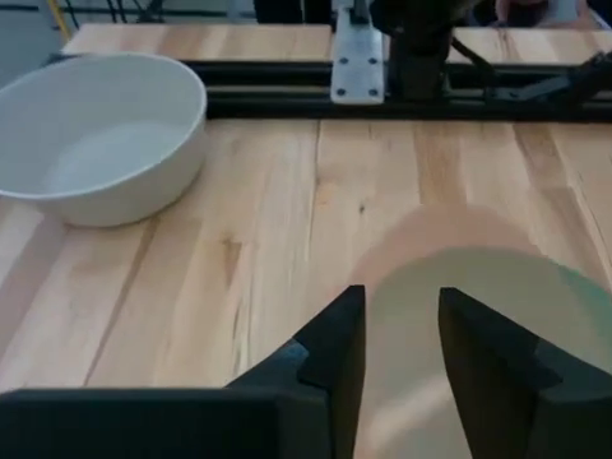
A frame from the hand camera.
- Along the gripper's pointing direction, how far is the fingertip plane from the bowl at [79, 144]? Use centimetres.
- Something like 28.6 cm.
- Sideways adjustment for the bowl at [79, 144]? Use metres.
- 0.278 m left, more or less.
